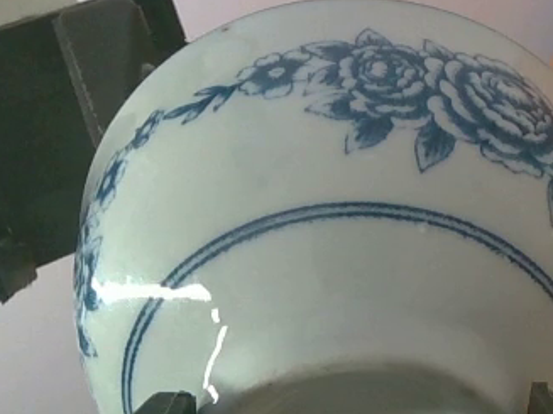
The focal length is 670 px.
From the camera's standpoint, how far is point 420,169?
92mm

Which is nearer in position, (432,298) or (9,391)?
(432,298)

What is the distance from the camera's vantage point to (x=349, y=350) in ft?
0.28

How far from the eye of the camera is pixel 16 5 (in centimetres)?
19.1

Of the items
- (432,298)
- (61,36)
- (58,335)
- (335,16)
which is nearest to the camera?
(432,298)

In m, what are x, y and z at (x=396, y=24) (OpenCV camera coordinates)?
(0.020, -0.031, 0.110)

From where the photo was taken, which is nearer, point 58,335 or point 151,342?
point 151,342

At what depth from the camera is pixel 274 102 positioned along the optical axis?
0.10 meters

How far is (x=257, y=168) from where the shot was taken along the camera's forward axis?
96mm

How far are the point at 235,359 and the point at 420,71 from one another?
0.167 feet

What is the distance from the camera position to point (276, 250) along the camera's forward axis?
9.2 centimetres

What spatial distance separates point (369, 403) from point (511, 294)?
25 mm

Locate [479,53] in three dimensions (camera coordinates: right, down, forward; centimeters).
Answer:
(3.4, -2.5, 10.7)

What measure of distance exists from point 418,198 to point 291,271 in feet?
0.07

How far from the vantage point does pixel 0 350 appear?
690mm

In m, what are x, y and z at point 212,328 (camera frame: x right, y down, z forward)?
(-0.009, 0.017, 0.094)

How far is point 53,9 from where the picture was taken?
0.20m

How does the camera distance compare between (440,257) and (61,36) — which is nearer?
(440,257)

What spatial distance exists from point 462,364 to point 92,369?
0.205 feet

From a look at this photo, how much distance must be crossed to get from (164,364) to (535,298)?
5.5cm

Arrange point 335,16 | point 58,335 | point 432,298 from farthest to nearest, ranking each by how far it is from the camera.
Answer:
point 58,335 → point 335,16 → point 432,298

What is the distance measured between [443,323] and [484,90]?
0.04 meters

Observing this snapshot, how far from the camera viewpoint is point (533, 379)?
0.308 ft
